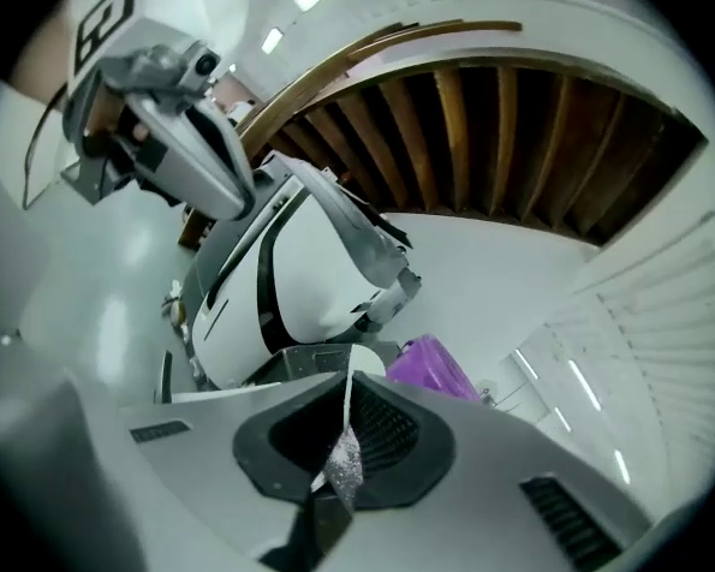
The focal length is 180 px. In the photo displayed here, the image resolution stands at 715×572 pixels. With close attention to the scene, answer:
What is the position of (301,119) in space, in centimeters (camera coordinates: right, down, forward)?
(-40.8, -122.0, 101.5)

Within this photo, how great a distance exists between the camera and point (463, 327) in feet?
4.680

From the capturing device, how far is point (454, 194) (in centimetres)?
124.1

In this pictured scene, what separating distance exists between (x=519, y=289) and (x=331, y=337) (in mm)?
1550

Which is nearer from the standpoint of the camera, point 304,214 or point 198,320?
point 304,214

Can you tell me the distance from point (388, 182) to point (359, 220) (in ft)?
4.009

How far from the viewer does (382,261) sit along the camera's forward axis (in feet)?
1.671

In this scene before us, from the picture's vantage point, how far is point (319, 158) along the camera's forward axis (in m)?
1.354

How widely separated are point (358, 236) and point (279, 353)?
0.329 meters

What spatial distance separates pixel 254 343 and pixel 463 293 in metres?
1.549

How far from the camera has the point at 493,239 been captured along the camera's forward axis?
1330 mm

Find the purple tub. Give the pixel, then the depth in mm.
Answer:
[434, 368], 205 mm

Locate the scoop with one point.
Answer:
[361,362]

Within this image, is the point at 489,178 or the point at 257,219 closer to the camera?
the point at 257,219

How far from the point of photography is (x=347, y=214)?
0.461m

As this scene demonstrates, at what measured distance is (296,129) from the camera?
3.494ft

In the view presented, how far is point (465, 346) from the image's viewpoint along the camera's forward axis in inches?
55.31

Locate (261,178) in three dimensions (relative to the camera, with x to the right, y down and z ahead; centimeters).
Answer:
(-32.1, -36.1, 51.3)

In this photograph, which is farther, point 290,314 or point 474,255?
point 474,255
